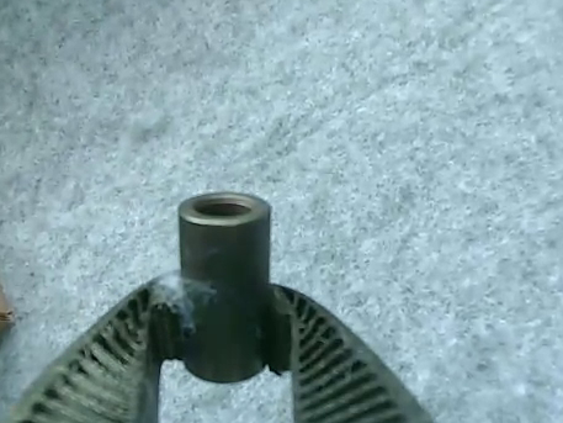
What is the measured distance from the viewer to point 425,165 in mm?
186

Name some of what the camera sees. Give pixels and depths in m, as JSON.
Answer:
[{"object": "dark sleeve", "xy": [223, 254], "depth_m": 0.100}]

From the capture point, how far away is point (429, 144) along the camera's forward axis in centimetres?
18.8

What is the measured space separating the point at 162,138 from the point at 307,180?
62mm

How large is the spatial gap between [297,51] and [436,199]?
3.07 inches

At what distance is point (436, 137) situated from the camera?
0.188m

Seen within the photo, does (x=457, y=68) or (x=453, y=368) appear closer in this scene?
(x=453, y=368)

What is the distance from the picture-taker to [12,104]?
0.796 ft

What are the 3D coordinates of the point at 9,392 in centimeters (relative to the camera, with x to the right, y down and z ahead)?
(-9.9, 6.6, 20.3)

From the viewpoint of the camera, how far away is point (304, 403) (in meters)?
0.088

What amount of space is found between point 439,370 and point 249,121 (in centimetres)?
10.7

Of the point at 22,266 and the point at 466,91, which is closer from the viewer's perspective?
the point at 466,91

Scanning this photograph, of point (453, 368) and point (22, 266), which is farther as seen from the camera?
point (22, 266)

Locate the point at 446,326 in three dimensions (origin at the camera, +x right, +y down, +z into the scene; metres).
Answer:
(0.049, 0.034, 0.171)

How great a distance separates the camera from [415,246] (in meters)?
0.180

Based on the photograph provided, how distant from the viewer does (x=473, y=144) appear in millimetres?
184

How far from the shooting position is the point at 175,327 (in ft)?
0.345

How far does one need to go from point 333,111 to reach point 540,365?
103 mm
